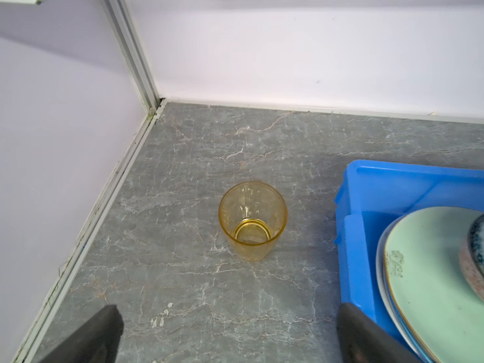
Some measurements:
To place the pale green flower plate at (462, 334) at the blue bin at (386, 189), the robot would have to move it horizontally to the left in the image.
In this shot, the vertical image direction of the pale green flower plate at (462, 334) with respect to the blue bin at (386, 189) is down.
